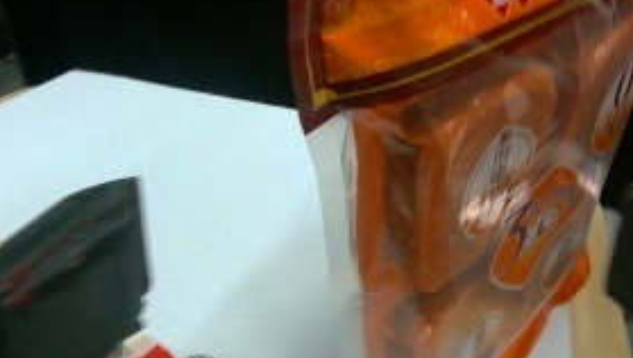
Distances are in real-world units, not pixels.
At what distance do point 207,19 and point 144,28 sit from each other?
0.203 meters

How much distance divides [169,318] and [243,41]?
40.15 inches

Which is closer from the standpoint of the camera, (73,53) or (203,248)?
(203,248)

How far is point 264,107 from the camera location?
48.2cm

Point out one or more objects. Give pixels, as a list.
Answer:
- bag [470,171]

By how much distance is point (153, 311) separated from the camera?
0.862ft

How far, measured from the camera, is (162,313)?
0.856 ft

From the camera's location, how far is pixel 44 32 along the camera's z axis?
1.322 metres

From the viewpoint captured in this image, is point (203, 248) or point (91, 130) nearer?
point (203, 248)

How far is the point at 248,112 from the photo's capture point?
18.55 inches

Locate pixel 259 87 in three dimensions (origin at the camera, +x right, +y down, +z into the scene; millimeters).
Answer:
(-141, -229, 1239)

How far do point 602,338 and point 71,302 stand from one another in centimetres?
29.5

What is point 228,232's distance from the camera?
321mm

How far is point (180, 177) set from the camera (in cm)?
37.3

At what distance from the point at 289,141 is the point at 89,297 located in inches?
13.94

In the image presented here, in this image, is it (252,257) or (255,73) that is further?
(255,73)

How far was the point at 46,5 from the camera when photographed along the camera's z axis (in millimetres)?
1296

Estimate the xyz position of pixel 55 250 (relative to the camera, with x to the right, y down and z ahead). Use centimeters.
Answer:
(-3.6, 1.0, 6.8)
